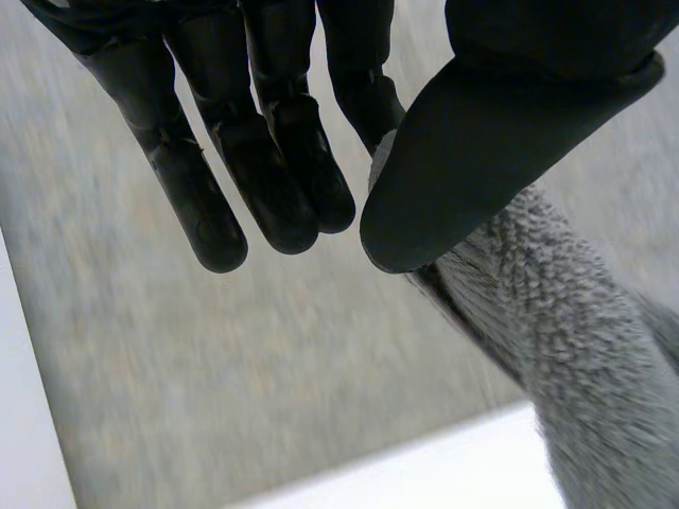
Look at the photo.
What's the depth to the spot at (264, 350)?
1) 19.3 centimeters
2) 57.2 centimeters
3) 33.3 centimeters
2
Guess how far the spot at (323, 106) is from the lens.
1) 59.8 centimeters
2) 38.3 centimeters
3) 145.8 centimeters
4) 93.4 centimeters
1
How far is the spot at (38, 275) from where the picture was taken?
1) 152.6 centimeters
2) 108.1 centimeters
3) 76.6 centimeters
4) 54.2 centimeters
4
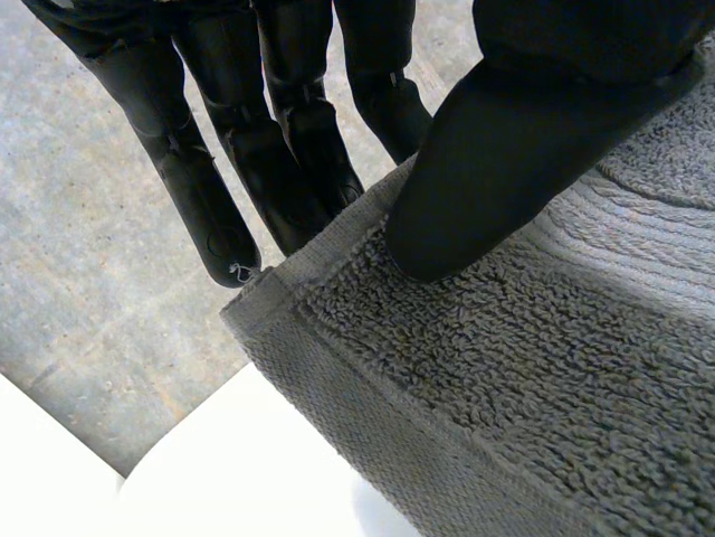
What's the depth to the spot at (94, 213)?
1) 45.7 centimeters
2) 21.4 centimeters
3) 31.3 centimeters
1
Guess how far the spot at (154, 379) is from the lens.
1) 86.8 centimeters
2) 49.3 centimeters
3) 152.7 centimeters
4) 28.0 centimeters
2
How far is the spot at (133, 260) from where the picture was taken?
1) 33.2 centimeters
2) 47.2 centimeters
2
